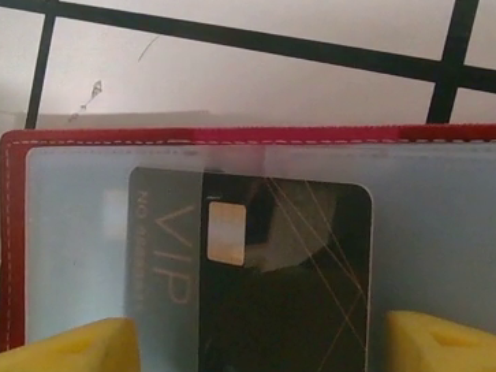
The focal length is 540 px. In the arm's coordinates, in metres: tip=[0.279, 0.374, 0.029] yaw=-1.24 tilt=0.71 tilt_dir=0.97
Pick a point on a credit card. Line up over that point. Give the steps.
Credit card: at (275, 276)
Spot straight below the gripper: (276, 334)
Gap right in the picture ≈ -0.001 m
Gap up in the picture ≈ 0.011 m
Picture right, in the arm's axes = (cos(yaw), sin(yaw)) = (cos(-1.24), sin(-1.24)) = (0.325, -0.946)
Picture up, in the arm's axes = (-sin(yaw), cos(yaw)) = (0.946, 0.325)
Move = gap right × picture right + gap up × picture up = -0.001 × (0.325, -0.946) + 0.011 × (0.946, 0.325) = (0.010, 0.005) m
Goal = tip + move = (0.279, 0.374) + (0.010, 0.005) = (0.289, 0.379) m
Length of the move = √(0.010² + 0.005²) = 0.011 m
Lined up already (within 0.02 m)? 0.011 < 0.02, so yes
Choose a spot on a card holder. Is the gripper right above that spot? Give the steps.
Card holder: at (357, 138)
Spot straight below the gripper: (276, 334)
Gap right in the picture ≈ 0.016 m
Gap up in the picture ≈ 0.036 m
Picture right, in the arm's axes = (cos(yaw), sin(yaw)) = (cos(-1.24), sin(-1.24)) = (0.325, -0.946)
Picture up, in the arm's axes = (-sin(yaw), cos(yaw)) = (0.946, 0.325)
Move = gap right × picture right + gap up × picture up = 0.016 × (0.325, -0.946) + 0.036 × (0.946, 0.325) = (0.039, -0.003) m
Goal = tip + move = (0.279, 0.374) + (0.039, -0.003) = (0.318, 0.371) m
Length of the move = √(0.039² + (-0.003)²) = 0.039 m
Lined up (within 0.02 m)? 0.039 ≥ 0.02, so no
